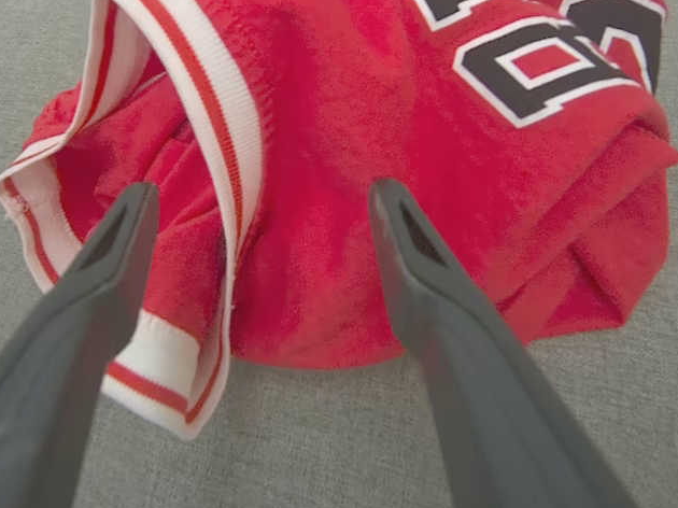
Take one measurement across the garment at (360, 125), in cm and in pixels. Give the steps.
True span ≈ 22.6 cm
Endpoints: (10, 217), (661, 48)
Apparent span = √((661 − 10)² + (217 − 48)²) = 673 px
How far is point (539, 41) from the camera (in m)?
0.141
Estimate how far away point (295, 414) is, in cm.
16.2
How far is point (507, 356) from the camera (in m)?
0.070
